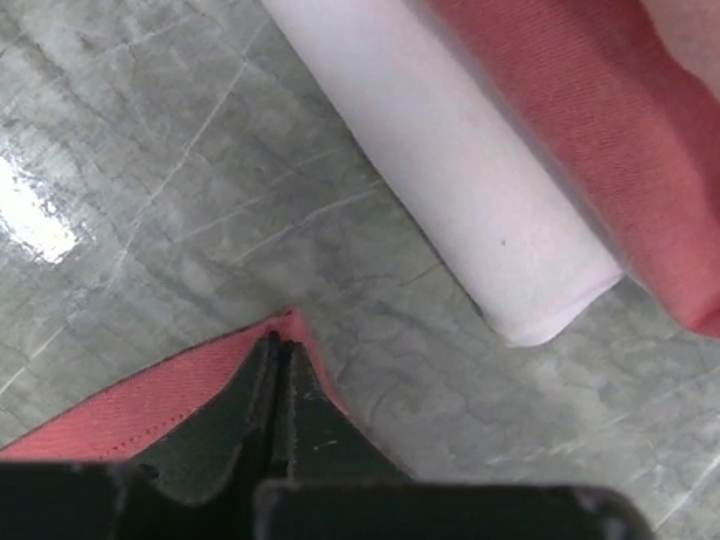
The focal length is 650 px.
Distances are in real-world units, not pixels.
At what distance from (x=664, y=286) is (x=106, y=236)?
116 mm

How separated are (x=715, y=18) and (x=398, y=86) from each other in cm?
5.4

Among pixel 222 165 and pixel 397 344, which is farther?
pixel 397 344

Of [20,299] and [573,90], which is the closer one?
[573,90]

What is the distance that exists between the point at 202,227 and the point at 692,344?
5.21 inches

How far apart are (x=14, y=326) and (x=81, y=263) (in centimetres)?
2.2

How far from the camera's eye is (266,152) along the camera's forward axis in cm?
14.0

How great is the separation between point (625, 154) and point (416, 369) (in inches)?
3.06

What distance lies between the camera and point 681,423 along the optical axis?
187 mm

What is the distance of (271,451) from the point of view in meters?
0.085

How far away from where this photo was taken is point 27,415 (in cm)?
14.8

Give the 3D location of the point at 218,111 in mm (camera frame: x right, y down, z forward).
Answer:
(-30, -33, 135)

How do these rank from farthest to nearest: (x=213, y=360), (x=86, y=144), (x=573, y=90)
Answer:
(x=213, y=360) > (x=86, y=144) > (x=573, y=90)

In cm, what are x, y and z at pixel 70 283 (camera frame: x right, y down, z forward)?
(-6.5, 0.3, 14.0)

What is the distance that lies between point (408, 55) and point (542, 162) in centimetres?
3.3

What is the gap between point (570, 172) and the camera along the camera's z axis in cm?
11.5

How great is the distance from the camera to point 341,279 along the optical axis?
0.500 ft

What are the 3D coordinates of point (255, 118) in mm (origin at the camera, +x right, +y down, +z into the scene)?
(-22, -32, 137)

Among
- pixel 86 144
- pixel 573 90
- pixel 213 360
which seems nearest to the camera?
pixel 573 90

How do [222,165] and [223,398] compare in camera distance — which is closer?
[223,398]

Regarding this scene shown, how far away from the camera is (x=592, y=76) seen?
0.322 feet

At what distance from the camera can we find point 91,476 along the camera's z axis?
0.033 meters

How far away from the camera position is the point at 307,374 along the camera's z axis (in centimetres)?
11.9
